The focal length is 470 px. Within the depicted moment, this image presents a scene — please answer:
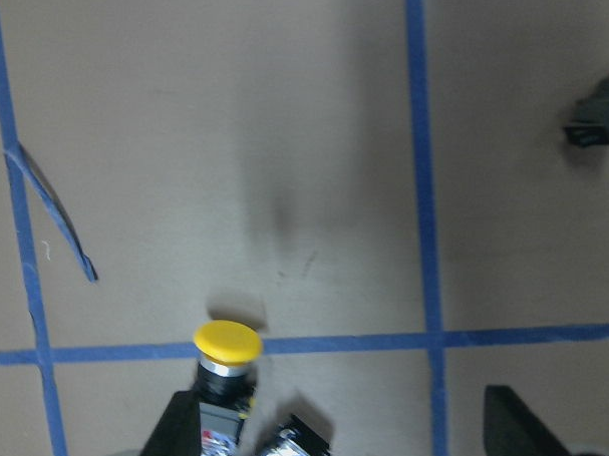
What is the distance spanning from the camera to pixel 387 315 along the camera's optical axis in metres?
0.274

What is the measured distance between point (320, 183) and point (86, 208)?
140 millimetres

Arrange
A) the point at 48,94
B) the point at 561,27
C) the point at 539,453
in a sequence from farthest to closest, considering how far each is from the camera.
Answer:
the point at 48,94
the point at 561,27
the point at 539,453

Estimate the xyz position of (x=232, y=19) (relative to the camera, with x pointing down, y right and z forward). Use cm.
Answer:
(-11.6, -4.0, 25.8)

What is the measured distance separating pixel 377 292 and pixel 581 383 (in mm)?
131

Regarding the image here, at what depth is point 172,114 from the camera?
0.267 metres

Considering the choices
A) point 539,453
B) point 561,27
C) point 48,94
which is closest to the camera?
point 539,453

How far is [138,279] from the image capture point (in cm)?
28.0

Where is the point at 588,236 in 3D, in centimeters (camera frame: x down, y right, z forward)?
(0.5, 16.0, 26.2)

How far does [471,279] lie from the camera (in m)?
0.268

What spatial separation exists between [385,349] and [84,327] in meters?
0.185

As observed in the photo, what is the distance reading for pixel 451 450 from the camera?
283mm

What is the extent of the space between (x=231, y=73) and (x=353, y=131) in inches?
3.00

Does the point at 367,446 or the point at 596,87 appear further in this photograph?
the point at 367,446

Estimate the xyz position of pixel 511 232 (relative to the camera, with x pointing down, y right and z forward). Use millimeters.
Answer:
(2, 117, 264)

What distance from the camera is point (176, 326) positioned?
283 millimetres

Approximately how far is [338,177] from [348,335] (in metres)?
0.094

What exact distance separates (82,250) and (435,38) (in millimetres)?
237

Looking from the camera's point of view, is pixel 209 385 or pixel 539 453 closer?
pixel 539 453

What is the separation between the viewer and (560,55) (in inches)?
9.86

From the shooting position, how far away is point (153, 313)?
28.2 cm

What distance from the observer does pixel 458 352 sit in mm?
275

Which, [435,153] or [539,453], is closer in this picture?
[539,453]
